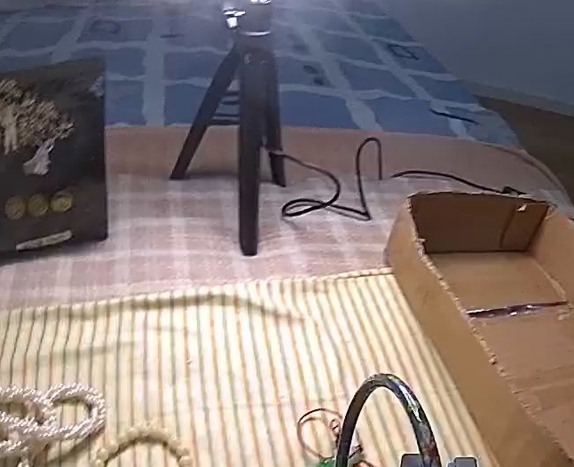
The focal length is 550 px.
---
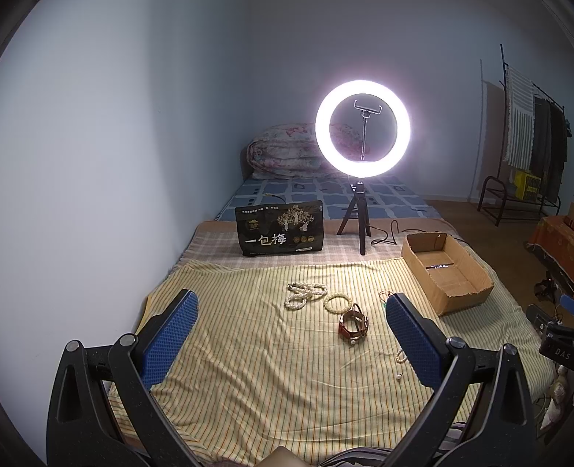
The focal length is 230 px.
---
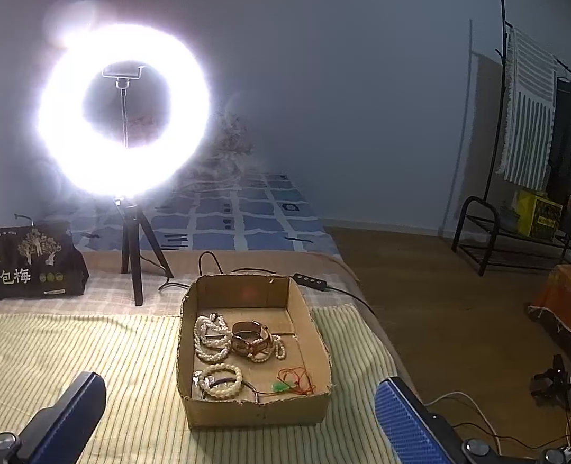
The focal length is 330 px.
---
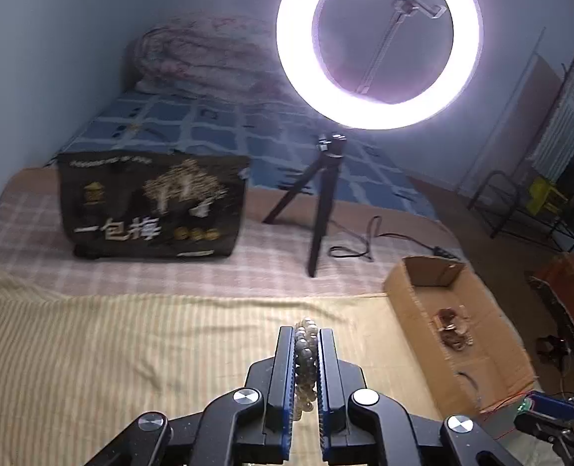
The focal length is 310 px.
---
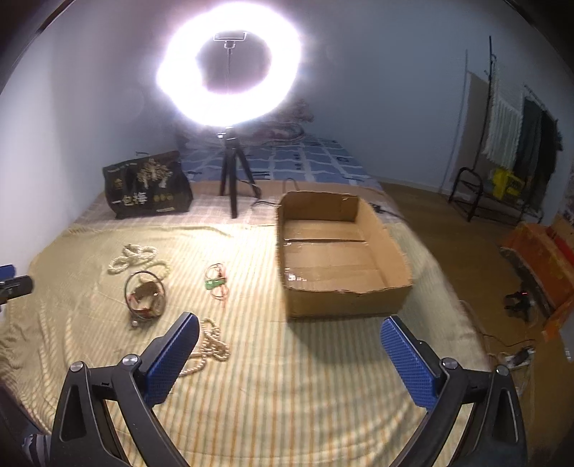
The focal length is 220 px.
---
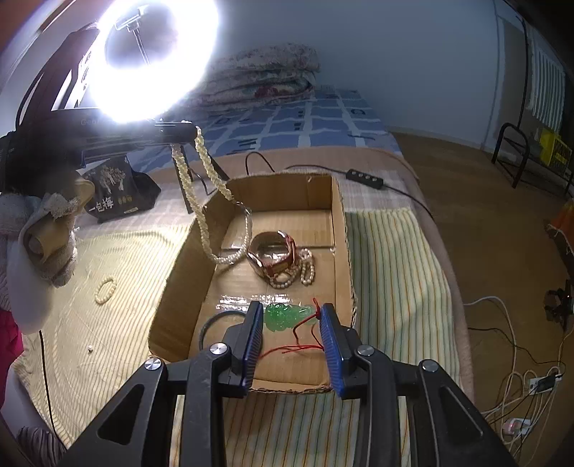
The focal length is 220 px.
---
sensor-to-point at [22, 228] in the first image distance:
39.7cm.
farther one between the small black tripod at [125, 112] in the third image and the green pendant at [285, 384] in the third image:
The small black tripod.
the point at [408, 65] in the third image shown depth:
169.6cm.
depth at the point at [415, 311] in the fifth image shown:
28.5cm.
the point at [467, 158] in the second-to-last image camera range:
148.7cm.
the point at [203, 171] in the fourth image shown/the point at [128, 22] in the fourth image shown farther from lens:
The point at [128, 22] in the fourth image shown.
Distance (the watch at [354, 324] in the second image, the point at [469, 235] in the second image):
150.9cm.
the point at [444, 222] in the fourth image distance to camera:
161.3cm.
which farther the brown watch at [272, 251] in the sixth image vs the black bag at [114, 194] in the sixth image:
The black bag.
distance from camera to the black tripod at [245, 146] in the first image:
44.2cm.
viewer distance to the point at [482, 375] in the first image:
31.6cm.
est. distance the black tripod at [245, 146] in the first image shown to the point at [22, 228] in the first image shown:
19.1cm.
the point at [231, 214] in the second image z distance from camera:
94.5cm.
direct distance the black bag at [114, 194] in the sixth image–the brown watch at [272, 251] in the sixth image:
41.9cm.
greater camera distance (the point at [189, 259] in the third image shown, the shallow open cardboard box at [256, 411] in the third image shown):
The point at [189, 259] in the third image shown.
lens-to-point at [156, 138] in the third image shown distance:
48.6cm.
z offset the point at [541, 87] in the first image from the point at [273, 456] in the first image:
166.6cm.
